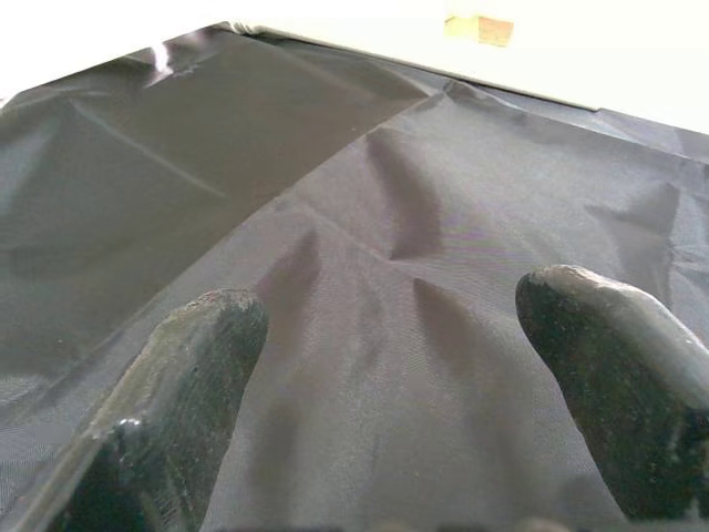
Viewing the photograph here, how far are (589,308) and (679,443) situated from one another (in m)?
0.02

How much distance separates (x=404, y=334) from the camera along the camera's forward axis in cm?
20.1

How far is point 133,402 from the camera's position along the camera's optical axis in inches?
2.37

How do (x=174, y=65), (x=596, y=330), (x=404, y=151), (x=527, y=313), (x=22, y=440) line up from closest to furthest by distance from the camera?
(x=596, y=330) → (x=527, y=313) → (x=22, y=440) → (x=404, y=151) → (x=174, y=65)

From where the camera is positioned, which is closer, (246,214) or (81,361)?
(81,361)

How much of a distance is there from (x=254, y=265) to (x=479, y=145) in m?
0.20

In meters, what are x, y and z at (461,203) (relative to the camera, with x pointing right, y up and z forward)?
(0.067, 0.033, 0.276)

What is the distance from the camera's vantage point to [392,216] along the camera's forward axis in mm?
264

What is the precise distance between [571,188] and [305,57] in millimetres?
268

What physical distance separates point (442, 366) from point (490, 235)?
0.316 ft

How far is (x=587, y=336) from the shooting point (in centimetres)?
7.7

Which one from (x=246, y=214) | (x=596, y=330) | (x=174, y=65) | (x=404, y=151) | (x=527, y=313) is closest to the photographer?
(x=596, y=330)

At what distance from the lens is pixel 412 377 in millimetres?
184

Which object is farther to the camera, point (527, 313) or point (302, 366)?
point (302, 366)

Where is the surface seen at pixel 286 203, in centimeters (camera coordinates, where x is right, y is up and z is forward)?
(-3.9, 3.2, 26.8)

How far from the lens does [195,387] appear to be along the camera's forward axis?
6.9 centimetres

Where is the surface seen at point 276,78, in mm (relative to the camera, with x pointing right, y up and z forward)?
(-66, 156, 391)

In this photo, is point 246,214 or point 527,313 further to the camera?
point 246,214

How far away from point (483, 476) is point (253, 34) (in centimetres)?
44.6

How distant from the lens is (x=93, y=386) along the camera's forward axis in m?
0.17

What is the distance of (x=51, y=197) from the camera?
254 millimetres

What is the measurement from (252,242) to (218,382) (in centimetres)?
16.8

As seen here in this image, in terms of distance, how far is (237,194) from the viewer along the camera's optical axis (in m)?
0.27
